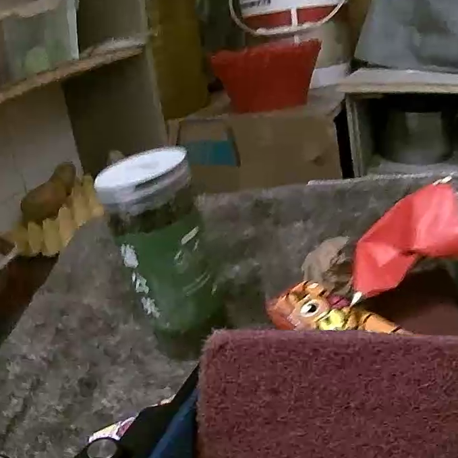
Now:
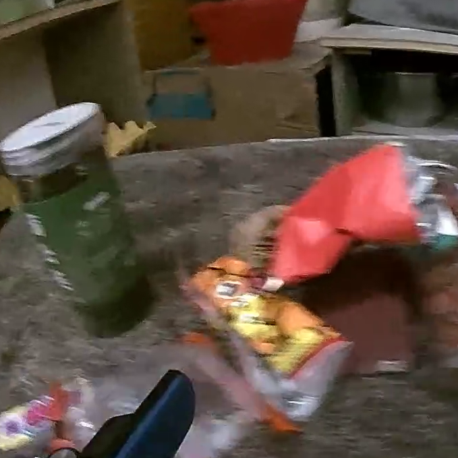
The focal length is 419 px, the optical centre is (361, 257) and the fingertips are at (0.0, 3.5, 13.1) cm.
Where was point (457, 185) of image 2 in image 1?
out of view
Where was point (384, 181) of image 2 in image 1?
[442, 208]
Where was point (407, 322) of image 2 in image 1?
out of view
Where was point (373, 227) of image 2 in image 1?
[437, 246]
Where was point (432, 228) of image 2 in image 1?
out of view
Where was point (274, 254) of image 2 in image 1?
[347, 276]
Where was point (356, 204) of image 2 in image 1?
[422, 228]
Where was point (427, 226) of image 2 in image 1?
out of view
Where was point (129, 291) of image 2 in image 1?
[213, 317]
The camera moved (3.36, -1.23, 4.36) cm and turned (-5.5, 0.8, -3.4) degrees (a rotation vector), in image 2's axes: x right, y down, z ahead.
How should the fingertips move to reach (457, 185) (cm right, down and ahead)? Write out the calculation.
Match in image 1: out of view, so can't triangulate
Depth by eye ≈ 24.5 cm
Right of the camera ≈ 5.8 cm
Down from the camera ≈ -4.3 cm
Offset = (right, down, depth) - fingertips = (5.8, -4.3, 24.5) - (0.0, 3.5, 13.1) = (5.8, -7.8, 11.4) cm
Is that point where the fingertips would close? no
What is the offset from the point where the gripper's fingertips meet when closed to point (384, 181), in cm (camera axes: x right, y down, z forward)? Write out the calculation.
Match in image 1: (442, 208)
Lens distortion: small
With the camera's turn undone = (442, 208) rotated by (5.5, -0.8, 3.4) degrees = (441, 172)
Disparity in x = 441 - 384 = 57 px
Pixels from centre = 441 - 361 = 80 px
Depth = (focal length · move right - pixels from centre · move ahead) / disparity = (419 · 3.36 - 80 · 4.36) / 57 = (1407.84 - 348.8) / 57 = 1059.04 / 57 = 18.6 cm
Right of the camera = (x - centre x) · depth / focal length = (384 - 361) · 18.6 / 419 = 1.0 cm
Down from the camera = (y - centre y) · depth / focal length = (181 - 257) · 18.6 / 419 = -3.4 cm
Offset = (right, down, depth) - fingertips = (1.0, -3.4, 18.6) - (0.0, 3.5, 13.1) = (1.0, -6.9, 5.5) cm
Is that point where the fingertips would close? no
